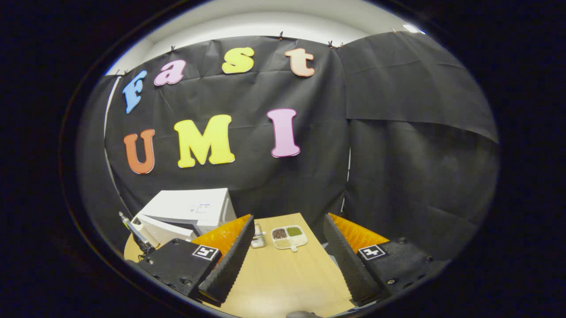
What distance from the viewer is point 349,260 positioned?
6.3 cm

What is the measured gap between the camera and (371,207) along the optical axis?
75.8 centimetres

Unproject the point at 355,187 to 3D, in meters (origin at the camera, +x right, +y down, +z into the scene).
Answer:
(0.507, 0.200, 0.904)

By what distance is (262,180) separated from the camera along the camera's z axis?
0.834m

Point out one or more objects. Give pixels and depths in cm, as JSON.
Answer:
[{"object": "microwave", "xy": [190, 209], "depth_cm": 44.8}, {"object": "basket", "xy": [258, 240], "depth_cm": 55.0}, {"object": "dish", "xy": [288, 237], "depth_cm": 58.3}]

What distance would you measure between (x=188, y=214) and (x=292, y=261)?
1.515ft

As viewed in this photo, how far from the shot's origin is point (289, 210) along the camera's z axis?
36.90 inches

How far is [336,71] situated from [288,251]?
1.226 metres

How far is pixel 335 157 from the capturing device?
0.908m

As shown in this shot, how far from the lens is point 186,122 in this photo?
638mm

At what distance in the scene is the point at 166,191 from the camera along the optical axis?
1.850ft

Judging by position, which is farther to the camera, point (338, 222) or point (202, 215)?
point (202, 215)

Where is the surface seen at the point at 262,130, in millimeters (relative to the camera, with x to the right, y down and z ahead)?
(-120, -207, 766)

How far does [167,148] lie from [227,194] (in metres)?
0.495

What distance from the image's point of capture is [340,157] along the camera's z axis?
0.914m

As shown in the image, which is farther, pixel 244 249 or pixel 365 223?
pixel 365 223

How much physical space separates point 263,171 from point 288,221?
35.8 cm

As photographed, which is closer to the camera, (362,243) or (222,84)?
(362,243)
